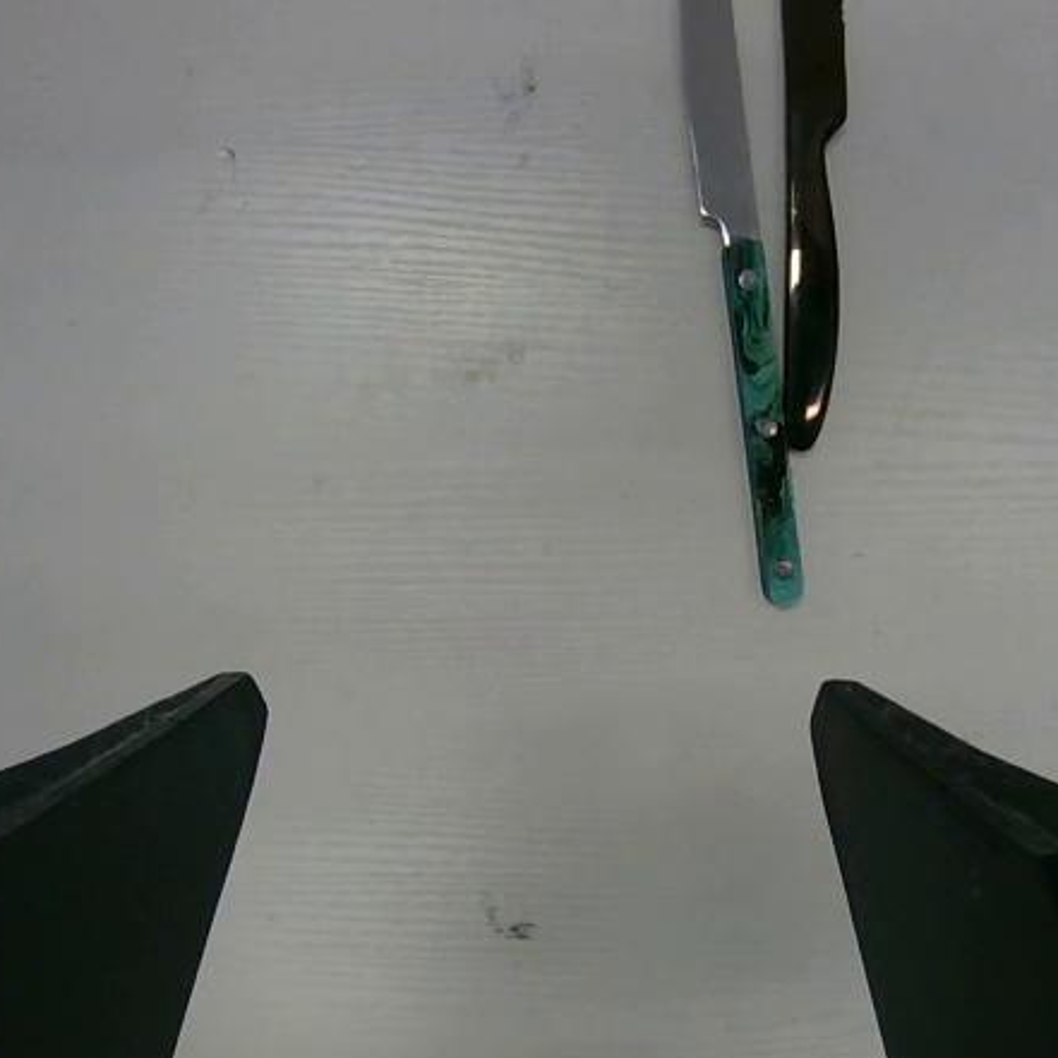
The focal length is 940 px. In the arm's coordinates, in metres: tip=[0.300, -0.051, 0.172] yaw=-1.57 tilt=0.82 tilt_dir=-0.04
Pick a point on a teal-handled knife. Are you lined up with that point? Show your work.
Teal-handled knife: pixel (716, 109)
Going straight down, the gripper lands at: (532, 612)
Error right in the picture ~ 0.056 m
Error up in the picture ~ 0.157 m
Picture right, in the arm's axes = (cos(yaw), sin(yaw)) = (cos(-1.57), sin(-1.57)) = (0.001, -1.000)
Picture up, in the arm's axes = (-sin(yaw), cos(yaw)) = (1.000, 0.001)
Move = error right * picture right + error up * picture up = 0.056 * (0.001, -1.000) + 0.157 * (1.000, 0.001) = (0.157, -0.056) m
Target = tip + move = (0.300, -0.051) + (0.157, -0.056) = (0.457, -0.107) m
Distance to move = sqrt(0.157**2 + (-0.056)**2) = 0.167 m
Lined up (within 0.02 m)? 0.167 >= 0.02, so no
